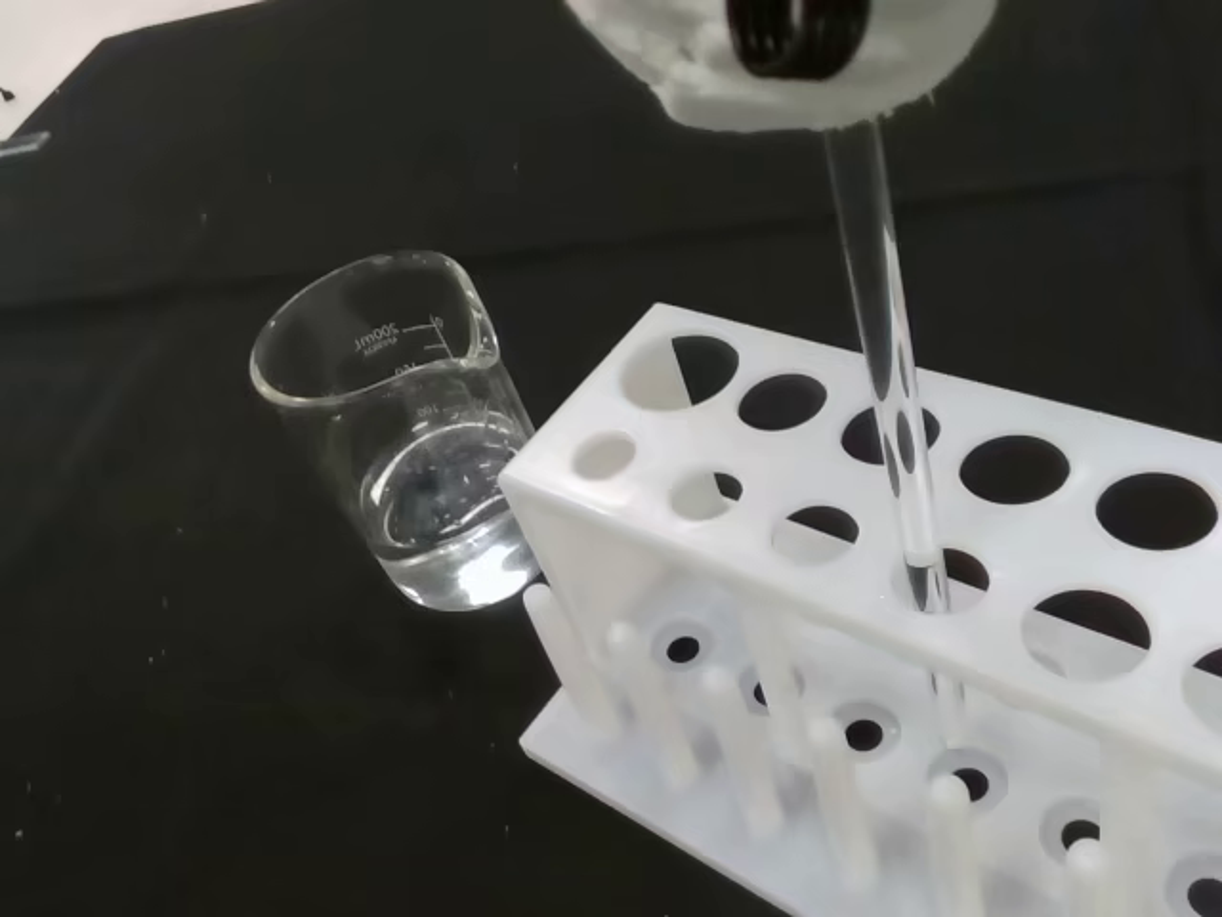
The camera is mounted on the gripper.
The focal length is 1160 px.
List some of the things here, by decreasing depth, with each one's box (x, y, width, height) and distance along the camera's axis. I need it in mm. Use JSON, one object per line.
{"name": "glass beaker", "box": [250, 252, 288, 359], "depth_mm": 382}
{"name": "white test tube rack", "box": [500, 306, 722, 611], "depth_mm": 332}

